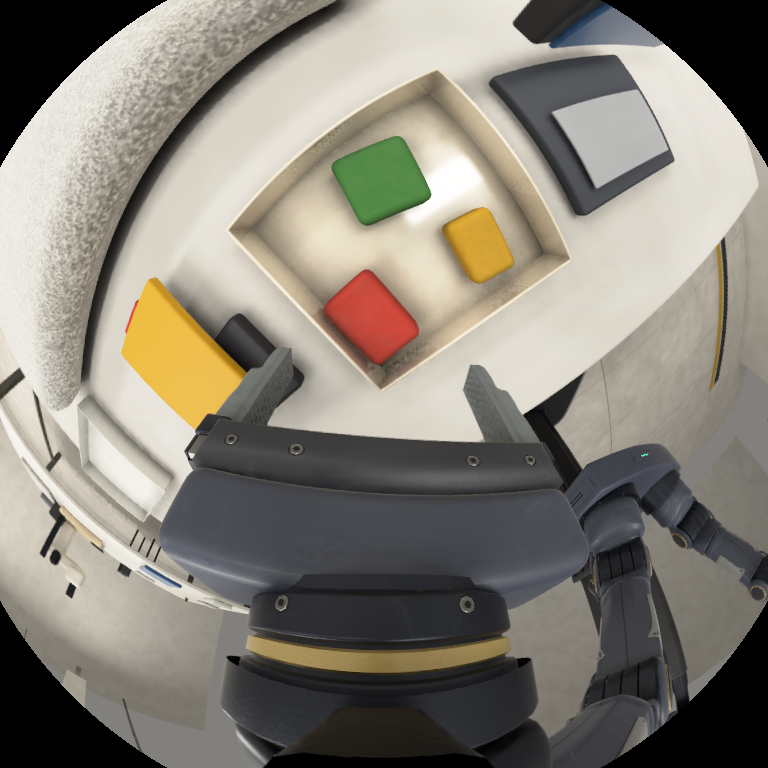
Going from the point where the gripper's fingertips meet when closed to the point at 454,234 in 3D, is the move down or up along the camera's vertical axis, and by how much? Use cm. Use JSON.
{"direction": "up", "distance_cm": 12.6}

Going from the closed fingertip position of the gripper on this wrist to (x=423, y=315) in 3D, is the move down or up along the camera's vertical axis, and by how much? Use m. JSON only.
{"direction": "up", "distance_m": 0.066}

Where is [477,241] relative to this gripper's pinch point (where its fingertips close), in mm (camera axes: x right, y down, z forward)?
(88, -122, 47)

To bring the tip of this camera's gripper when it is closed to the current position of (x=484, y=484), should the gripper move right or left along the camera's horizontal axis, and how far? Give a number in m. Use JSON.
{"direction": "right", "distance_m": 0.029}

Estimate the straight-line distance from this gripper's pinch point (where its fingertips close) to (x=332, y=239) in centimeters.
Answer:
16.5

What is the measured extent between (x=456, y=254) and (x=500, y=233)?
5.0 cm

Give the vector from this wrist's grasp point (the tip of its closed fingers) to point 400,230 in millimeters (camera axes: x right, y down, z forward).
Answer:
(19, -145, 72)

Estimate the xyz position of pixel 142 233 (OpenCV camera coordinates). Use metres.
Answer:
(-0.323, -0.201, 0.208)

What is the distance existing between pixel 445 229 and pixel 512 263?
2.89 inches

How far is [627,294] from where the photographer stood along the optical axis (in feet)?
0.850

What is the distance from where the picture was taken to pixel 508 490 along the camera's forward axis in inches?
2.54

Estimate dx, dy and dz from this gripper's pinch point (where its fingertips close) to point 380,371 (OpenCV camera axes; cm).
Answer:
(-0.2, -0.5, 14.2)

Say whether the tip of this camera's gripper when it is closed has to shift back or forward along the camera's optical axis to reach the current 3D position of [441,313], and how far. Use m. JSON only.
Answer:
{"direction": "forward", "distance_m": 0.119}

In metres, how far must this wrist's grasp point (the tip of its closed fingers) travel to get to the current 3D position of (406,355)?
0.134

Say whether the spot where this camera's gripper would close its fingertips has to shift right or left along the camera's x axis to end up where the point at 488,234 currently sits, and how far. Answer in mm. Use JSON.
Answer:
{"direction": "right", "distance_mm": 99}

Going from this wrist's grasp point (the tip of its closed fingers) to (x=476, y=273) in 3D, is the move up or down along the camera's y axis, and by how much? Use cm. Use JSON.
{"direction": "up", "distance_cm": 9.6}

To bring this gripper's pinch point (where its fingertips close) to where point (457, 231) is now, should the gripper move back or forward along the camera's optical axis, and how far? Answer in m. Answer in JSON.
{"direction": "forward", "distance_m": 0.043}

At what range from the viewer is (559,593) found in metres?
3.921

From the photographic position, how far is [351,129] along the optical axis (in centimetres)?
16.1

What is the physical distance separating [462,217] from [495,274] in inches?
2.51
